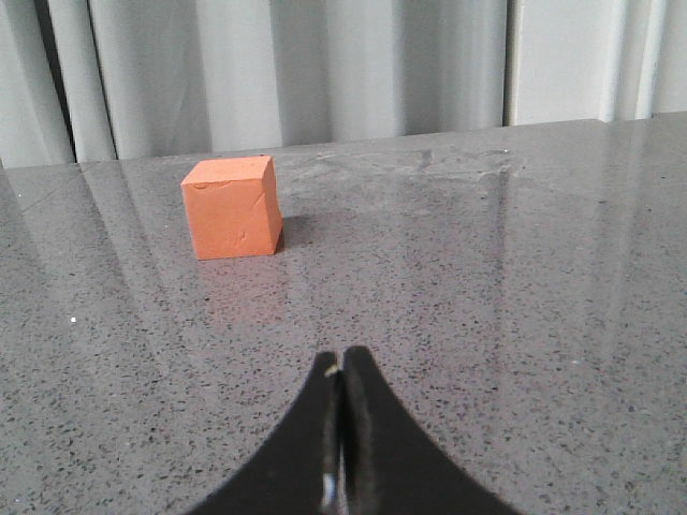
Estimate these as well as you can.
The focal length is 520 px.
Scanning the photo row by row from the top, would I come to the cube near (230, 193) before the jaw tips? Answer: Yes.
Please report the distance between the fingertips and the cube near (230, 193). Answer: 27.4 cm.
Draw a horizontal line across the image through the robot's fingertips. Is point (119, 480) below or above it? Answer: Below.
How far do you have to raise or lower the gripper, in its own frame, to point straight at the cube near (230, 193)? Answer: Down by 2.4 cm.
